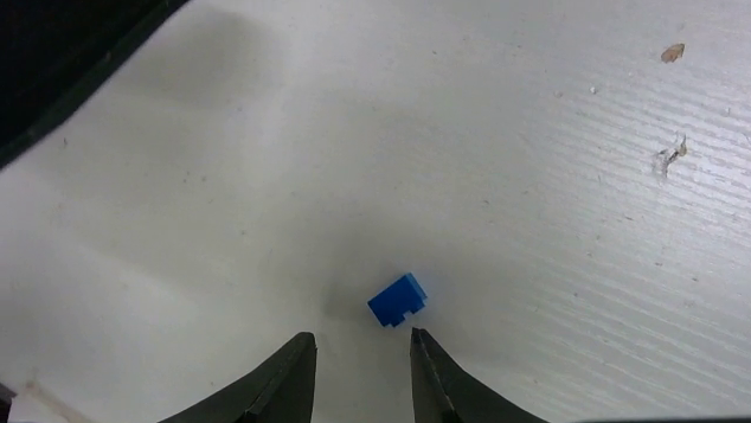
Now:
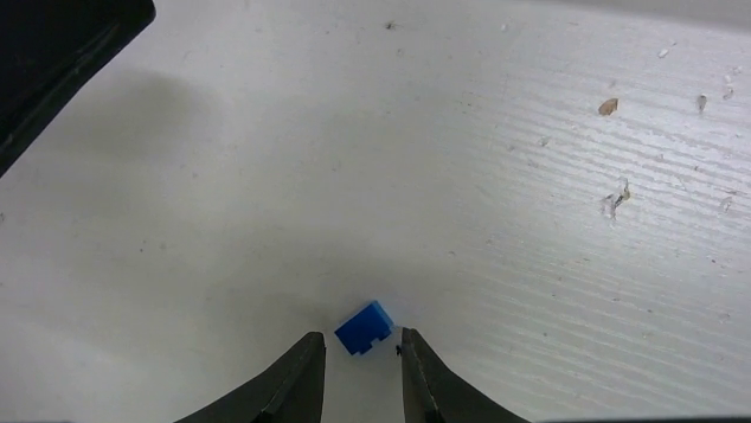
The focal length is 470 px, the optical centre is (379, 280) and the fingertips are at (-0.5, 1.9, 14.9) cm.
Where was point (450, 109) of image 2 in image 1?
[500, 51]
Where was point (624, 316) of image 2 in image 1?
[665, 283]
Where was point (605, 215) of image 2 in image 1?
[656, 171]
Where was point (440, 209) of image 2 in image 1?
[479, 156]
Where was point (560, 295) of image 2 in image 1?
[597, 255]
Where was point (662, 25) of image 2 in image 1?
out of view
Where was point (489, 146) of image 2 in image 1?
[536, 91]
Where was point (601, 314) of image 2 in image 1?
[639, 279]
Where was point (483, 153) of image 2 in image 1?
[530, 99]
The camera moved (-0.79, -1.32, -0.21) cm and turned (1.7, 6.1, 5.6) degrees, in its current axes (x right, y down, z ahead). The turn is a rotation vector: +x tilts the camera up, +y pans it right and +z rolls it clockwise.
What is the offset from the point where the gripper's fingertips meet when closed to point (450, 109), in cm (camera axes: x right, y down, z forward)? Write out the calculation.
Same point in image 1: (500, 51)
Lens distortion: small
Corrected for the turn = (500, 51) rotated by (-1.7, -6.1, -5.6) degrees = (425, 64)
Parallax in y = 64 - 109 = -45 px
Pixels from centre = 64 - 280 = -216 px
Depth = (focal length · move down - pixels from centre · move ahead) / parallax = (470 · (-1.32) - (-216) · (-0.21)) / (-45) = (-620.4 - 45.36) / (-45) = -665.76 / (-45) = 14.8 cm
Right of the camera = (x - centre x) · depth / focal length = (450 - 379) · 14.8 / 470 = 2.2 cm
Down from the camera = (y - centre y) · depth / focal length = (109 - 280) · 14.8 / 470 = -5.4 cm
Offset = (right, down, depth) - fingertips = (2.2, -5.4, 14.8) - (-0.5, 1.9, 14.9) = (2.7, -7.3, -0.1) cm
Between the fingers? no
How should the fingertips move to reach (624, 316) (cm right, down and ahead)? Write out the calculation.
Same point in image 1: (665, 283)
Lens distortion: small
Corrected for the turn = (665, 283) rotated by (-1.7, -6.1, -5.6) degrees = (600, 272)
Parallax in y = 272 - 316 = -44 px
Pixels from centre = 272 - 280 = -8 px
Depth = (focal length · move down - pixels from centre · move ahead) / parallax = (470 · (-1.32) - (-8) · (-0.21)) / (-44) = (-620.4 - 1.68) / (-44) = -622.08 / (-44) = 14.1 cm
Right of the camera = (x - centre x) · depth / focal length = (624 - 379) · 14.1 / 470 = 7.3 cm
Down from the camera = (y - centre y) · depth / focal length = (316 - 280) · 14.1 / 470 = 1.1 cm
Offset = (right, down, depth) - fingertips = (7.3, 1.1, 14.1) - (-0.5, 1.9, 14.9) = (7.8, -0.8, -0.8) cm
Between the fingers? no
